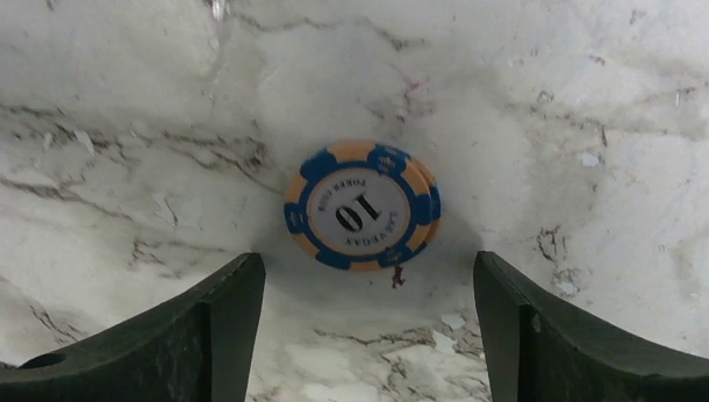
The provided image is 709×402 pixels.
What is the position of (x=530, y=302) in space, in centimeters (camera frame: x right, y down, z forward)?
(3.5, 2.0, 9.8)

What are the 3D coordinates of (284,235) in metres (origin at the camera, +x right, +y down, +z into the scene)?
(-0.020, 0.010, 0.149)

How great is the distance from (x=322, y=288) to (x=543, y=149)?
0.078m

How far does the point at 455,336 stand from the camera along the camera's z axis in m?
0.168

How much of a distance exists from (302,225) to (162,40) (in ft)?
0.195

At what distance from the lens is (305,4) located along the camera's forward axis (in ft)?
0.378

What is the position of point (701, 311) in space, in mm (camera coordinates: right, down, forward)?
(115, 37, 158)

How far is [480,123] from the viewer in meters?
0.128

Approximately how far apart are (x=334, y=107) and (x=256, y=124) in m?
0.021

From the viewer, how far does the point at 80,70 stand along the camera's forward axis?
0.414 ft

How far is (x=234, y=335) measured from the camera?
0.121 meters

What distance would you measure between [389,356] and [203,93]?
0.344ft

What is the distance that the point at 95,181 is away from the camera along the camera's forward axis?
14.3cm

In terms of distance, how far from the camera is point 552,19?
0.373 ft

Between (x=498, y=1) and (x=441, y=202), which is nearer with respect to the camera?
(x=498, y=1)

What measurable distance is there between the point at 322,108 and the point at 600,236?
89 mm

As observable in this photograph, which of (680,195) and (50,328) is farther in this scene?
(50,328)

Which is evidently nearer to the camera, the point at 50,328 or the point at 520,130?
the point at 520,130

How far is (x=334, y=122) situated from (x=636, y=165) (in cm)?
8.2

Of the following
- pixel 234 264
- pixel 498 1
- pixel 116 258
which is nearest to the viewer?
pixel 498 1

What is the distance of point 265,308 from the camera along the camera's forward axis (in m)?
0.164

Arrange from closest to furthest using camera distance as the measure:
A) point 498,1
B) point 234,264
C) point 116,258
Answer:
point 498,1, point 234,264, point 116,258

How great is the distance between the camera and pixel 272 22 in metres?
0.118
